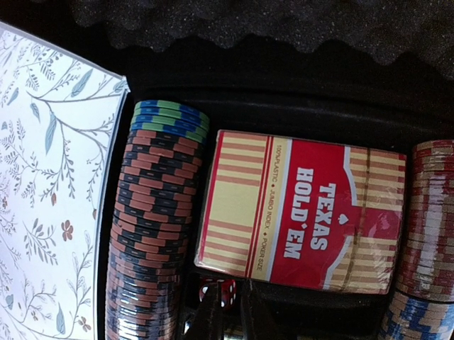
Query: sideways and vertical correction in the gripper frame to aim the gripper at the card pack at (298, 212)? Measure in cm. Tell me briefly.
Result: Move 2.8 cm right and 2.9 cm up.
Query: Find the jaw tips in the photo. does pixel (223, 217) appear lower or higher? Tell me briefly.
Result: Pixel (223, 217) is higher in the photo.
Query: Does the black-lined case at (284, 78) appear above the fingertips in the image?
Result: Yes.
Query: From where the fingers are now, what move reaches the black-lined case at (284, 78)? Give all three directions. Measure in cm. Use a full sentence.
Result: To land the fingertips on the black-lined case at (284, 78), translate the gripper 2.2 cm right, 8.1 cm up and 3.7 cm forward.
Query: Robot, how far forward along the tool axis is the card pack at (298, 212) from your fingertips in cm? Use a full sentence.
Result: For the fingertips to be even with the card pack at (298, 212), the arm must advance 1.9 cm.
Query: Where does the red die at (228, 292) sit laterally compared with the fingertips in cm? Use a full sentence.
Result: Centering the tool tip on the red die at (228, 292) calls for a sideways translation of 0.1 cm left.
